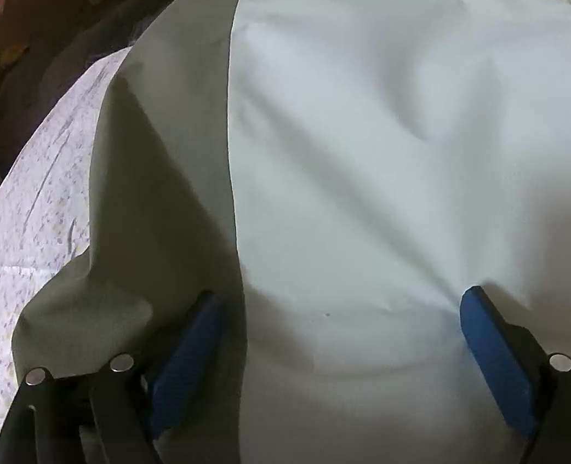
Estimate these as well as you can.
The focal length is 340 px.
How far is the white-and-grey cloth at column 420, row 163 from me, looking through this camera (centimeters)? Approximately 12.9 cm.
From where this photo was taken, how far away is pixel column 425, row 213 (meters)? It's about 0.122 m away.
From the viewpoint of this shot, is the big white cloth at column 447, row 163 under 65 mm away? no
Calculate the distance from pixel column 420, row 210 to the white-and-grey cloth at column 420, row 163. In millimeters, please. Approximately 21 mm.
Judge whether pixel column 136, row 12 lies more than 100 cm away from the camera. yes
